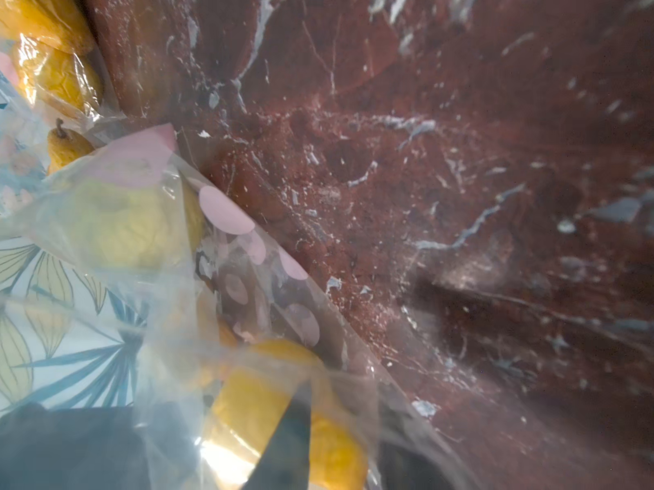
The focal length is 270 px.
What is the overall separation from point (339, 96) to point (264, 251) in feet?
0.322

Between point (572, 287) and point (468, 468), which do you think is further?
point (468, 468)

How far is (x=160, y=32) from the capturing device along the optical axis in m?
0.174

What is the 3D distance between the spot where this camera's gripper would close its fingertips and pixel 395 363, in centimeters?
3.5

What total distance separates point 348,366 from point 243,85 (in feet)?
0.464

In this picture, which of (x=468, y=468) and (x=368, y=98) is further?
(x=468, y=468)

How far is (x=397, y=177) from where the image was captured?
0.300ft

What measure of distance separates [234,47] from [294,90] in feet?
0.145

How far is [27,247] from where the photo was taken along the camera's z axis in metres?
0.530

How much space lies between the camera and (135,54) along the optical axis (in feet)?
0.692

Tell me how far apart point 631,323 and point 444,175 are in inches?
2.16

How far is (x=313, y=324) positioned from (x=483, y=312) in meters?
0.094

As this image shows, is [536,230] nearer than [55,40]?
Yes

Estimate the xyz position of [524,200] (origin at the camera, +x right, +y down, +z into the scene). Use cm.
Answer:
(5.1, -1.1, 6.8)

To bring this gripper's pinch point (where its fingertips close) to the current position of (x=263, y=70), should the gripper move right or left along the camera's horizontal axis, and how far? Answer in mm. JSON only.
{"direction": "left", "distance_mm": 33}

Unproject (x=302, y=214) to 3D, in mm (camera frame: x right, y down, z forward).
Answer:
(-12, -14, 134)

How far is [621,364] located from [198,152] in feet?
0.724

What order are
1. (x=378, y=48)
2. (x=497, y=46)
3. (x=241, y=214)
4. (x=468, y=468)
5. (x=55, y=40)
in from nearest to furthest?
1. (x=497, y=46)
2. (x=378, y=48)
3. (x=468, y=468)
4. (x=241, y=214)
5. (x=55, y=40)

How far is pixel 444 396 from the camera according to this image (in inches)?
4.24

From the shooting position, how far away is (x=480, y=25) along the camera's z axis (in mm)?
63

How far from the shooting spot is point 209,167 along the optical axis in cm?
18.7

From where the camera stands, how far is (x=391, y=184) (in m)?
0.094

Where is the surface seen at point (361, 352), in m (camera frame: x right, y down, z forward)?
(0.017, 0.049, 0.136)

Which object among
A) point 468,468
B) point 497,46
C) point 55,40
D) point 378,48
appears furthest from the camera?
point 55,40

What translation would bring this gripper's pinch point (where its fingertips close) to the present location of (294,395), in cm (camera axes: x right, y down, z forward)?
(-2.1, 1.5, 3.3)

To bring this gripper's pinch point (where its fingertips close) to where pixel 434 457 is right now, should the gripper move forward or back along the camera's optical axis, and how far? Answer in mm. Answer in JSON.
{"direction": "forward", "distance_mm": 26}

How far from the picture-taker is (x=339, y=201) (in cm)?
11.4
